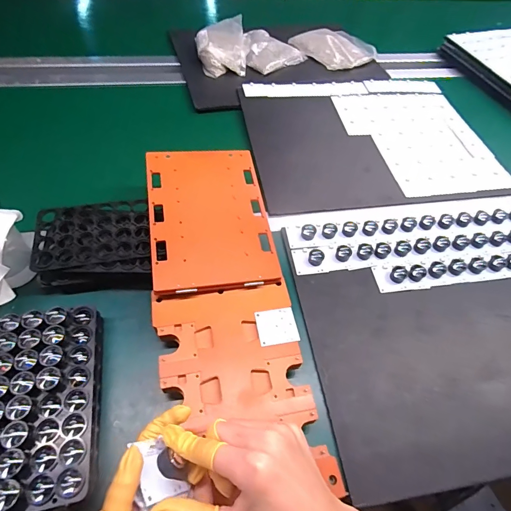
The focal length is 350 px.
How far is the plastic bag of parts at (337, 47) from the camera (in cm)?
86.2
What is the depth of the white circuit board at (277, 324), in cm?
42.1
